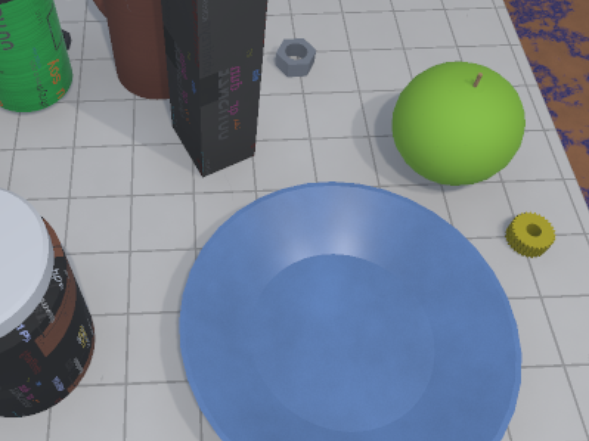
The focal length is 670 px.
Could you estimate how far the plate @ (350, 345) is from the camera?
0.390 m.
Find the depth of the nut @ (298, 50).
0.495 m.
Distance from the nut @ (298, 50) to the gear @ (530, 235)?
0.204 m.
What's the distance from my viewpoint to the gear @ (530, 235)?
0.429 m.
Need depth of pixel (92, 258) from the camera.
0.403 m.
